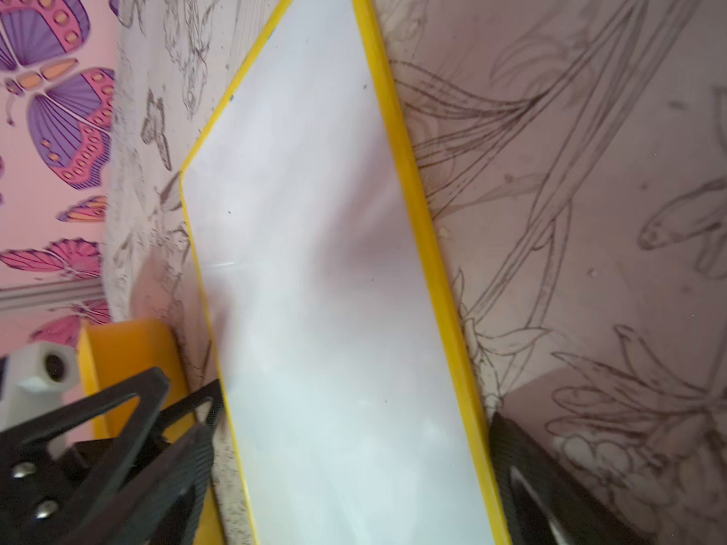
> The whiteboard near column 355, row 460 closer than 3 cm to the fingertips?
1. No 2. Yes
1
